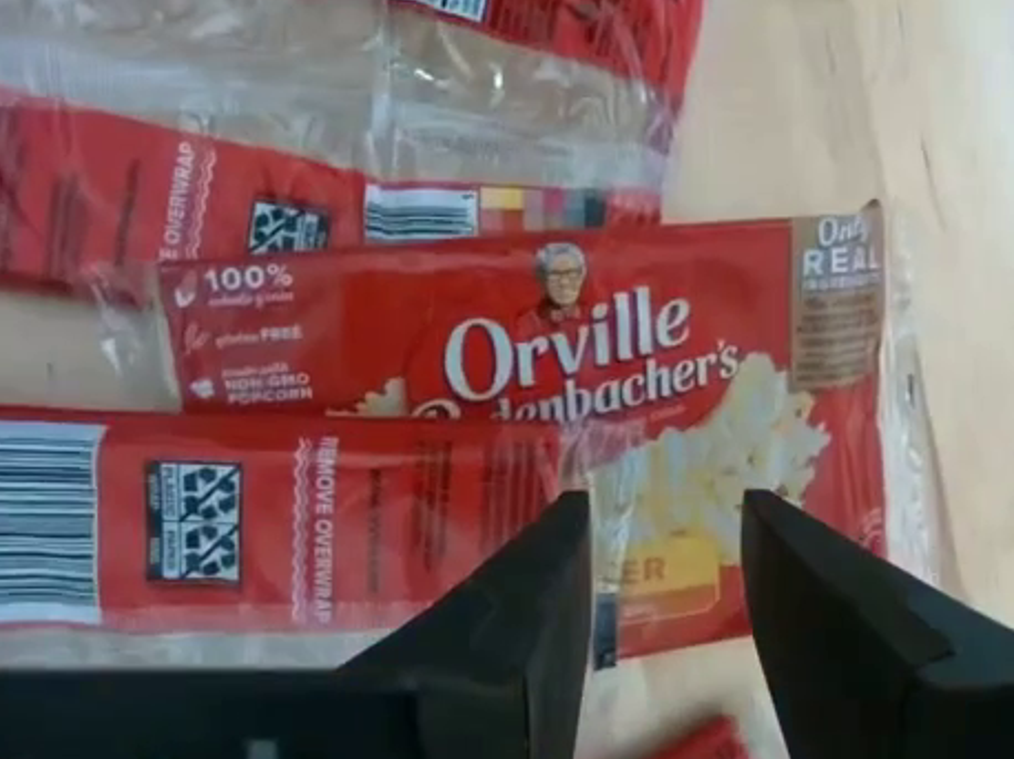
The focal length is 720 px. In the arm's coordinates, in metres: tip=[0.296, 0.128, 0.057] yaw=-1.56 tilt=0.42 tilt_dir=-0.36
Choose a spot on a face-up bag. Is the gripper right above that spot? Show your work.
Face-up bag: at (547, 412)
Spot straight below the gripper: (627, 484)
Offset right in the image ≈ -0.017 m
Offset up in the image ≈ 0.016 m
Image right, in the arm's axes = (cos(yaw), sin(yaw)) = (cos(-1.56), sin(-1.56)) = (0.011, -1.000)
Image up, in the arm's axes = (-sin(yaw), cos(yaw)) = (1.000, 0.011)
Move = offset right × image right + offset up × image up = -0.017 × (0.011, -1.000) + 0.016 × (1.000, 0.011) = (0.016, 0.017) m
New position = tip + move = (0.296, 0.128) + (0.016, 0.017) = (0.312, 0.145) m
Length of the move = √(0.016² + 0.017²) = 0.023 m
Lined up (within 0.02 m)? 0.023 ≥ 0.02, so no
